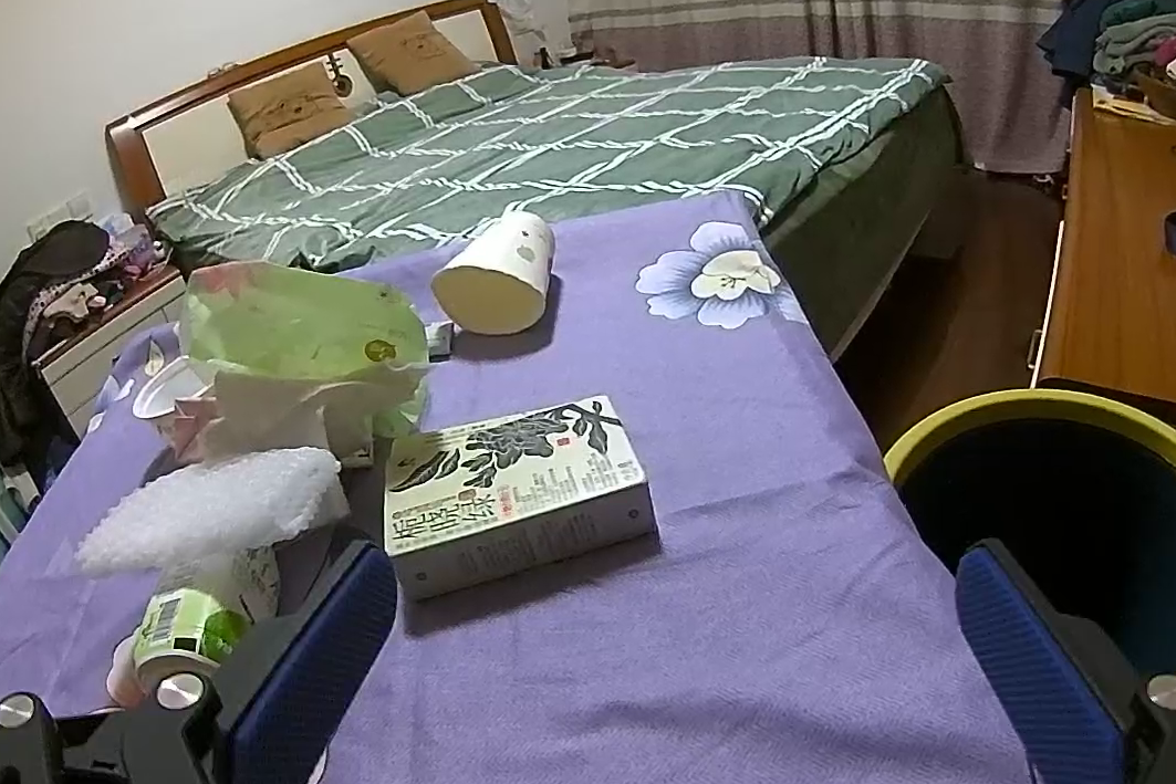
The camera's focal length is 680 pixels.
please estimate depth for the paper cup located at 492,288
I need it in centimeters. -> 45.3 centimeters
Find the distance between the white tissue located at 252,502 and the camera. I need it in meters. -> 0.227 meters
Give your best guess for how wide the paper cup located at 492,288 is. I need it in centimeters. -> 9.5 centimeters
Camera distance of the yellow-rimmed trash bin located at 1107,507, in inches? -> 15.2 inches
